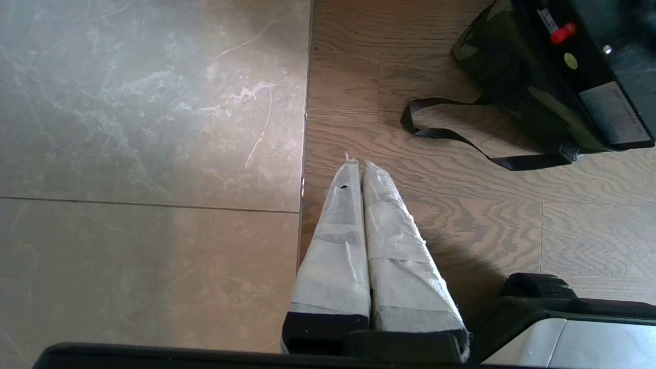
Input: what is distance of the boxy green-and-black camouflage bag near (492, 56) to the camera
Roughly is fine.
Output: 0.52m.
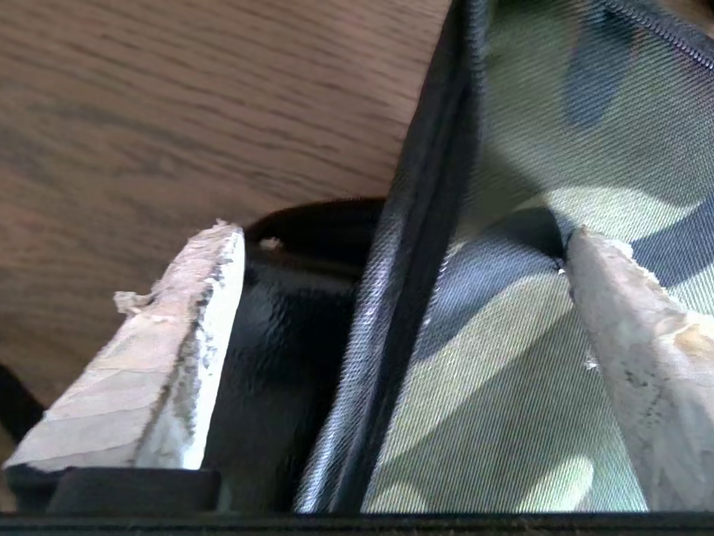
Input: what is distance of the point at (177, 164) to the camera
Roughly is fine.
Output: 0.29m.
